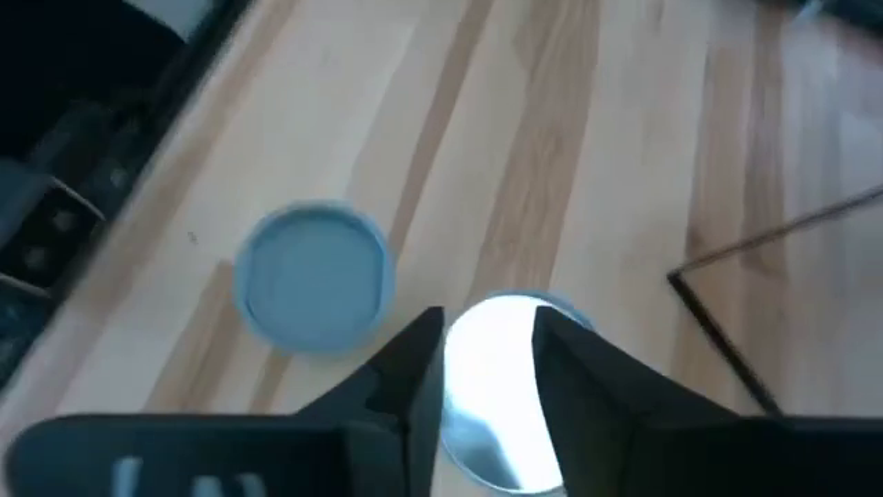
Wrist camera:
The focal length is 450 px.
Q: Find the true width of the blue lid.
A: I'd put it at 6.2 cm.
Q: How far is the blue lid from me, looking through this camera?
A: Somewhere near 18.9 cm.
